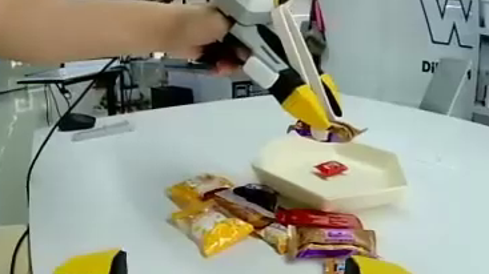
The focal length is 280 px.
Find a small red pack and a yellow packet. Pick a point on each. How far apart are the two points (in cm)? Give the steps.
Small red pack: at (299, 217), depth ≈ 26.1 cm
Yellow packet: at (189, 193), depth ≈ 31.3 cm
Offset in the image plane ≈ 11.4 cm
Depth offset = 31.3 - 26.1 = 5.2 cm
Total distance = sqrt(offset in the image plane^2 + depth offset^2) = sqrt(11.4^2 + 5.2^2) = 12.5 cm
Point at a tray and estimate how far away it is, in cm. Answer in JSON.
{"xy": [376, 182], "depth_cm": 34.2}
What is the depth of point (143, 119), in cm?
69.7
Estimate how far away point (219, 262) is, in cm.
21.8
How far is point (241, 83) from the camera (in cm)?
254.0
